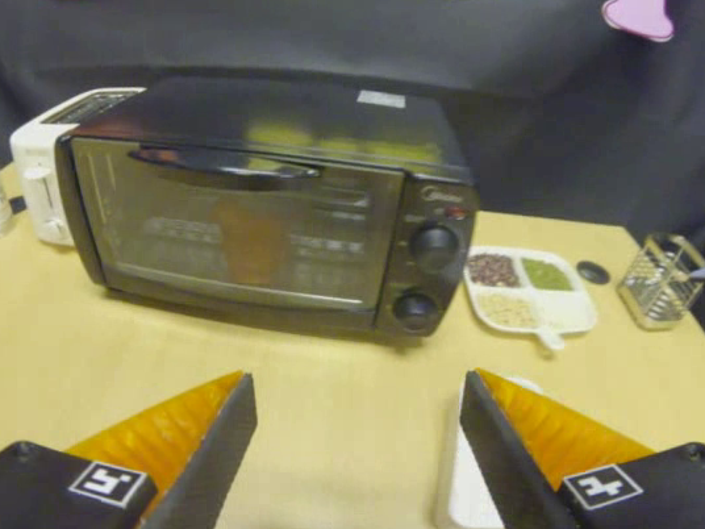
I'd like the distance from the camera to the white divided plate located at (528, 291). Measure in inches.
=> 18.2
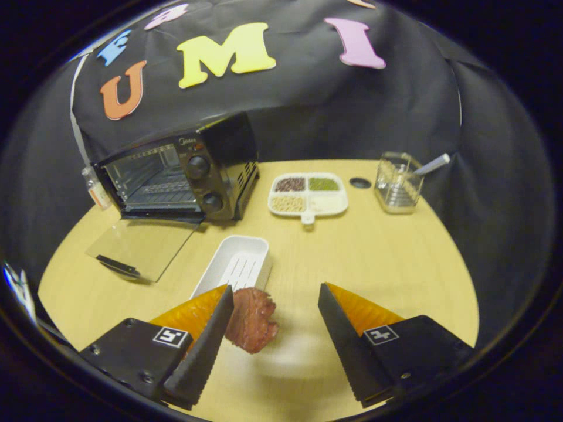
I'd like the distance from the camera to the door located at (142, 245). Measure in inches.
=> 13.0
